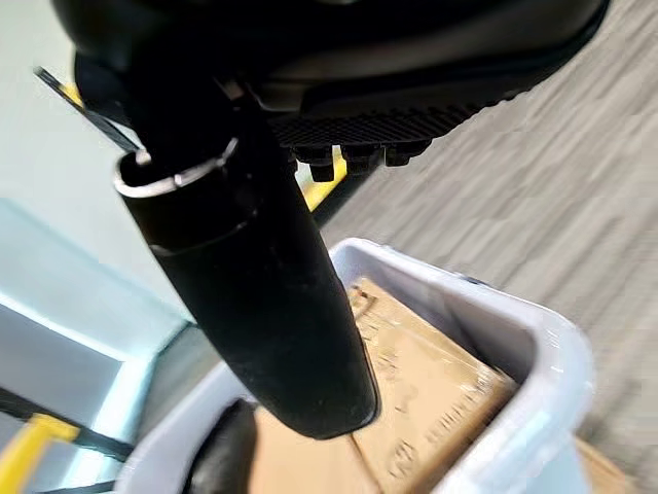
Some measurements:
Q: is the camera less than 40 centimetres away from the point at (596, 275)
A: No.
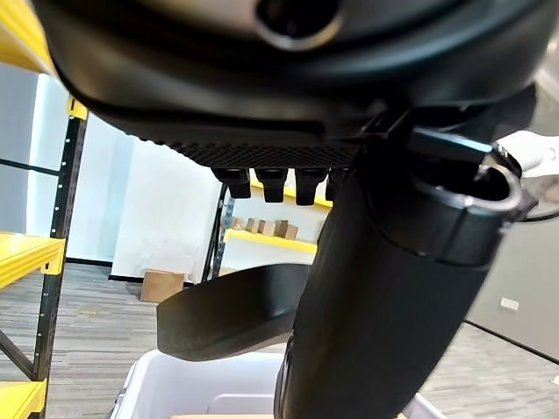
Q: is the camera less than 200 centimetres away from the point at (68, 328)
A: Yes.
